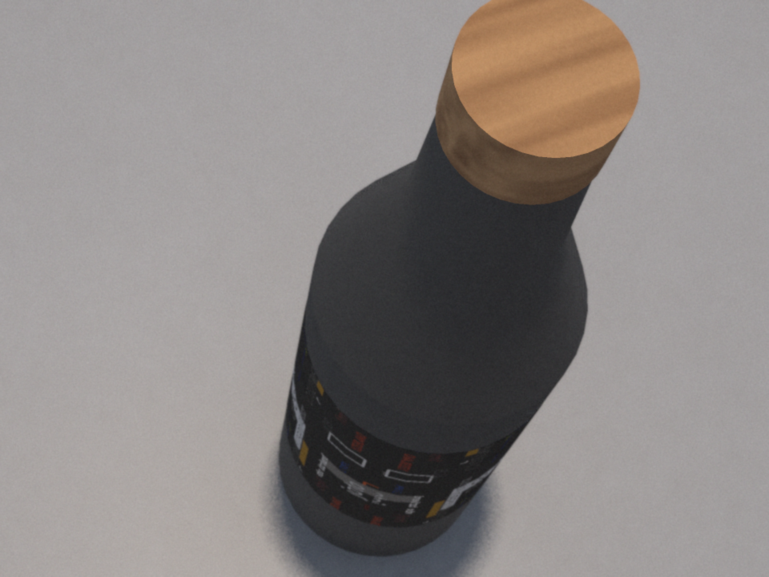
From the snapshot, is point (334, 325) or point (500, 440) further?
point (500, 440)

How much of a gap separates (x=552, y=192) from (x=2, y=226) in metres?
0.263

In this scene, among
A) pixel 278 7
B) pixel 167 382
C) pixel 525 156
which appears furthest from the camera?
pixel 278 7

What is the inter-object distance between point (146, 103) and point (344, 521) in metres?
0.160

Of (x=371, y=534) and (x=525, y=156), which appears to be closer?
(x=525, y=156)

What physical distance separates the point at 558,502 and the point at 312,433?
113 millimetres

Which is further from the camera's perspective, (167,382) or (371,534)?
(167,382)

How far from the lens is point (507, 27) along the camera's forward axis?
0.231 m

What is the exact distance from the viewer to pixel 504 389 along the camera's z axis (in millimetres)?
298

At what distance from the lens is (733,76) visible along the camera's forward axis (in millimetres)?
507

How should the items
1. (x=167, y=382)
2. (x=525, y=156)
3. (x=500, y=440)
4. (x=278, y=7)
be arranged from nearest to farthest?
1. (x=525, y=156)
2. (x=500, y=440)
3. (x=167, y=382)
4. (x=278, y=7)

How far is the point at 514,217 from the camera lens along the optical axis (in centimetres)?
24.5

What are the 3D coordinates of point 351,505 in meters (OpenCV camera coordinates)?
(-0.009, 0.057, 0.383)

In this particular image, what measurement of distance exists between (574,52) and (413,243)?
5.6 centimetres

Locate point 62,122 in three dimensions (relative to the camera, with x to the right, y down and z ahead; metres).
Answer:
(-0.103, -0.053, 0.471)

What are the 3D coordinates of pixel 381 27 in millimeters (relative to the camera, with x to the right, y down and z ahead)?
(-1, -88, 498)

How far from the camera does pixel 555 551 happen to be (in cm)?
43.8

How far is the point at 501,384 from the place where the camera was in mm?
296

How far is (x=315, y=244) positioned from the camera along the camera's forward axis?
466 millimetres

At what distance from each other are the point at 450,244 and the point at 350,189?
0.216m

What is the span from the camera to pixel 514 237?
0.252 metres

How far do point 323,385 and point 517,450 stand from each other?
0.137 metres

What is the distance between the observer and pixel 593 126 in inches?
8.92
